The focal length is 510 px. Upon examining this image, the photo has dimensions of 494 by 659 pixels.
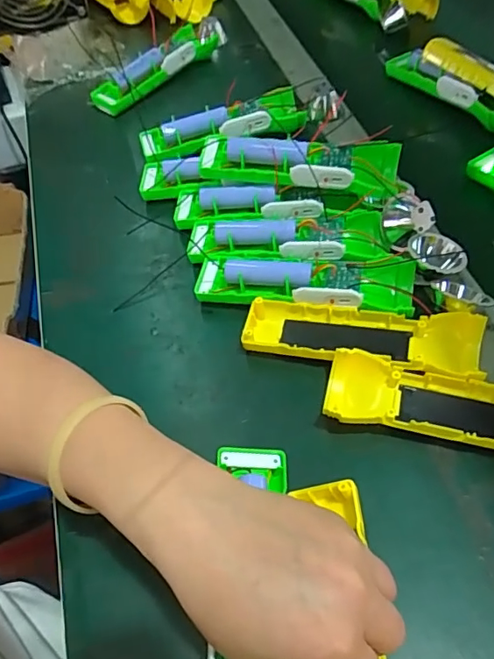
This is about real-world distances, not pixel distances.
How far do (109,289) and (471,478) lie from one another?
1.003 ft

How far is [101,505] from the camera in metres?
0.217

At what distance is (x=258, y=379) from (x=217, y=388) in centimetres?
3.1

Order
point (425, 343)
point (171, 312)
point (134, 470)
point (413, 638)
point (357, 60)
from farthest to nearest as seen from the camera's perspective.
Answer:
point (357, 60), point (171, 312), point (425, 343), point (413, 638), point (134, 470)

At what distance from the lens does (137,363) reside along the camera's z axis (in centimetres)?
38.1

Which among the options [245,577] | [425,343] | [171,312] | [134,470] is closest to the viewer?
[245,577]

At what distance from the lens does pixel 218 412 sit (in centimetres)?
35.3

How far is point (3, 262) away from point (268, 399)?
1.976 feet

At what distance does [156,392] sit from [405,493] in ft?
0.597

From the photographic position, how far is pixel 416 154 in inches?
24.79

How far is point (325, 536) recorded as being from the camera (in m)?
0.202

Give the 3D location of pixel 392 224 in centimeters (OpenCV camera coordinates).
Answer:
(11.7, -8.2, 42.8)

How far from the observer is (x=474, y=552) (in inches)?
11.15

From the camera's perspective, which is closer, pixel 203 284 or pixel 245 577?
pixel 245 577

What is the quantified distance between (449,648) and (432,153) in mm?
518

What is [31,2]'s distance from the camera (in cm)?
61.5

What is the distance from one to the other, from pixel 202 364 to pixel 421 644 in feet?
0.738

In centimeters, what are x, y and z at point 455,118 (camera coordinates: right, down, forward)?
(21.6, -21.5, 56.9)

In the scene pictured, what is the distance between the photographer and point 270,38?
73.4 cm

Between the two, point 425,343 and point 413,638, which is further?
point 425,343

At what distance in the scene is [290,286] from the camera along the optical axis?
0.389m

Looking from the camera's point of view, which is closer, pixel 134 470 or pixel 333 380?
pixel 134 470

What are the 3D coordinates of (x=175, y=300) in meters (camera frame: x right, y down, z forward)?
(-0.058, -0.022, 0.421)
